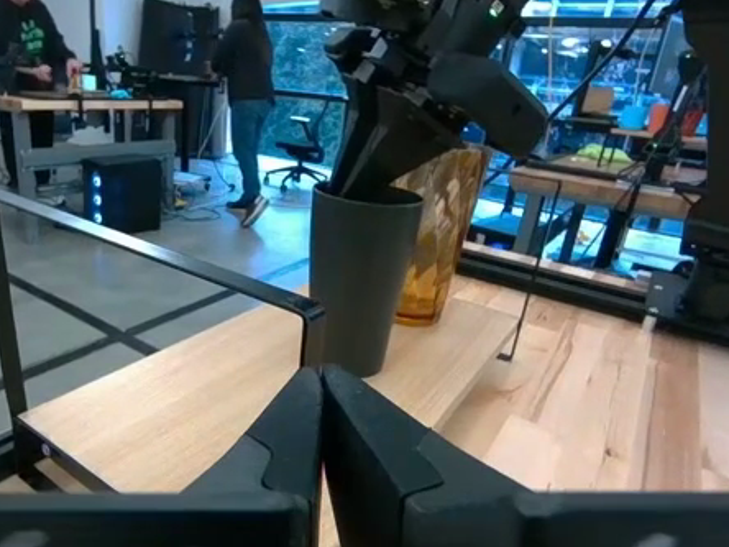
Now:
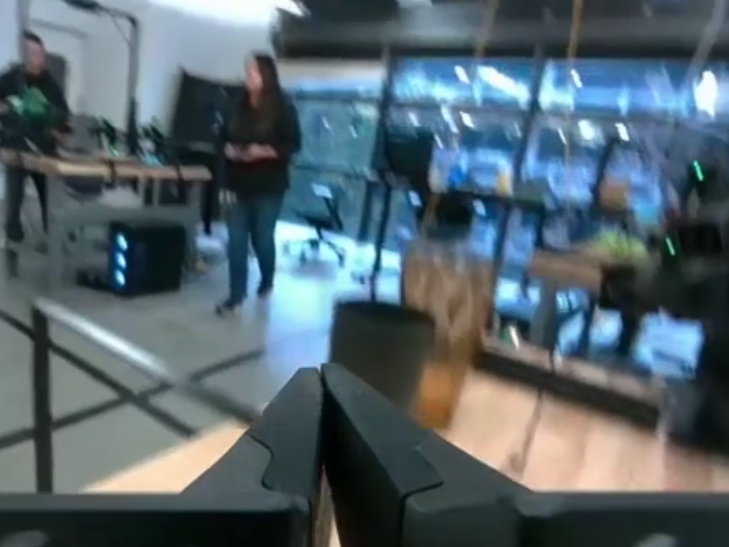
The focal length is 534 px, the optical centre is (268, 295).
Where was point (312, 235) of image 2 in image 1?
[293, 165]
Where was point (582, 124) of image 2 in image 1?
[563, 32]
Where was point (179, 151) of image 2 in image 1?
[149, 82]
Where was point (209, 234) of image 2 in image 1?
[186, 169]
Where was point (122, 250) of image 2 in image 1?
[97, 189]
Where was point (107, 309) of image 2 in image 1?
[86, 251]
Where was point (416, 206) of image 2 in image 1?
hidden
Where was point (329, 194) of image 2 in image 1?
[307, 122]
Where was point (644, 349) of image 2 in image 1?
[624, 260]
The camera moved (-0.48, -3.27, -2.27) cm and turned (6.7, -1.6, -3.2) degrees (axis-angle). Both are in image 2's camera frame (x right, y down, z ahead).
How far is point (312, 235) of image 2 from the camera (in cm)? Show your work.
Same point in image 1: (293, 165)
Lens distortion: small
Without the rotation = (293, 165) rotated by (-6.7, 1.6, 3.2) degrees = (313, 231)
Disparity in y = 231 − 235 = -4 px, too small to triangulate
Depth ≈ 519.7 cm
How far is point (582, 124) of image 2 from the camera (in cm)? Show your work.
Same point in image 1: (563, 32)
Lens distortion: small
Without the rotation = (563, 32) rotated by (-6.7, 1.6, 3.2) degrees = (580, 119)
Disparity in y = 119 − 124 = -5 px, too small to triangulate
Depth ≈ 384.9 cm
